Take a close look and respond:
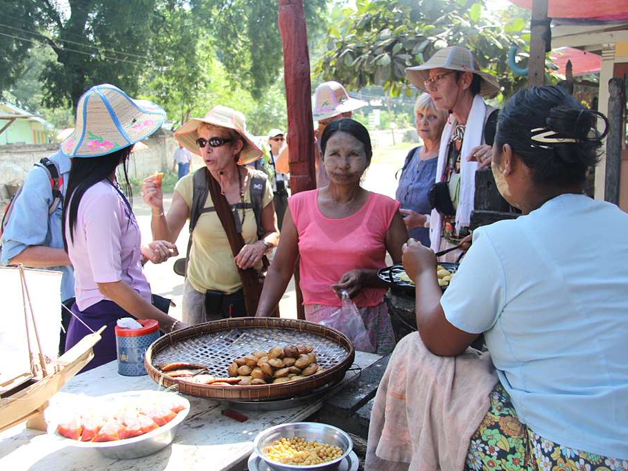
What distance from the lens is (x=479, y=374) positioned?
1.41 metres

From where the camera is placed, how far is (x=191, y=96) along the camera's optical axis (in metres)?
22.8

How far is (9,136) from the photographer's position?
99.2 feet

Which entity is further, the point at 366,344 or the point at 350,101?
the point at 350,101

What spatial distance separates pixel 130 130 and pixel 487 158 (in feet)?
6.06

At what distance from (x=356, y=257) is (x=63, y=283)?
5.32ft

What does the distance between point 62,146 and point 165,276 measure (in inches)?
192

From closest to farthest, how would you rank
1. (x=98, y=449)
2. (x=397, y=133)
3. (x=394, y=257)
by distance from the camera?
1. (x=98, y=449)
2. (x=394, y=257)
3. (x=397, y=133)

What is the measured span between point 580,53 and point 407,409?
11.5 m

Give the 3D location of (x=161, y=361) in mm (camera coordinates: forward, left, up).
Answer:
(2025, 617, -512)

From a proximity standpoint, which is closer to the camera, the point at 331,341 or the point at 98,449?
the point at 98,449

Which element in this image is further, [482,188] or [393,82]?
[393,82]

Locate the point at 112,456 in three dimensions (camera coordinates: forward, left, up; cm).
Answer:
(152, 61, -67)

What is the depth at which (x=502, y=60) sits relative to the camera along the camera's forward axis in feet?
16.9

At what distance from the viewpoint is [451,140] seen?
327 centimetres

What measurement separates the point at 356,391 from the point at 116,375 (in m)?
1.02

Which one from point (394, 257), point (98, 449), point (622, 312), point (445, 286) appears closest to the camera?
point (622, 312)

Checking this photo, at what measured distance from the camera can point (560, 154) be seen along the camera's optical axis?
1.31m

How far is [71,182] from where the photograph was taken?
2323 millimetres

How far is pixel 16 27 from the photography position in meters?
17.7

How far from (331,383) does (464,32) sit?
4.39 metres

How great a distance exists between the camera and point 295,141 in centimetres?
327

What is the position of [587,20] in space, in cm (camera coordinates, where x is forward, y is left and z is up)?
(486, -273, 214)
